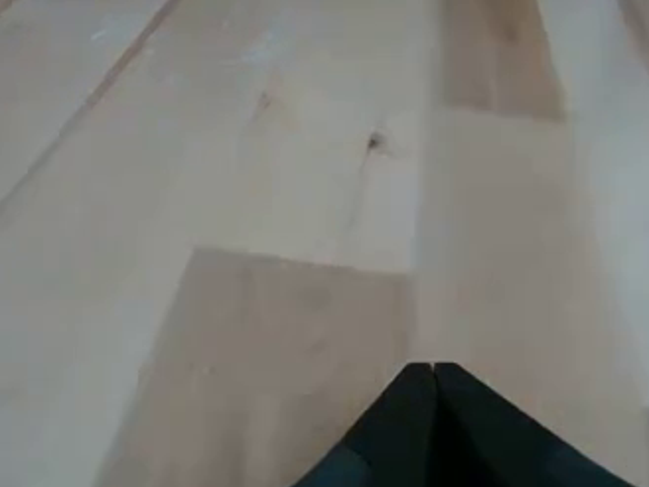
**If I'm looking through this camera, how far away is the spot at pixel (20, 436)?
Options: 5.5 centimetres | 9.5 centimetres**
9.5 centimetres

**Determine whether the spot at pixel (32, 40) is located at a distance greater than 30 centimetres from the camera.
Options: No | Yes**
No

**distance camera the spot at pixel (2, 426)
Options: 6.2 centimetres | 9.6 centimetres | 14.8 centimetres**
9.6 centimetres

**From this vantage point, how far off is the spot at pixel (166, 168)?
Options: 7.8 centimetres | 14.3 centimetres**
14.3 centimetres

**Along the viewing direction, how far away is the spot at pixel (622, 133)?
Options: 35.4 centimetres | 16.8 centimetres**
16.8 centimetres

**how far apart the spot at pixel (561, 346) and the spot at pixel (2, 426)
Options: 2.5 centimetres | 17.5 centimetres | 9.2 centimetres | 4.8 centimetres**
9.2 centimetres

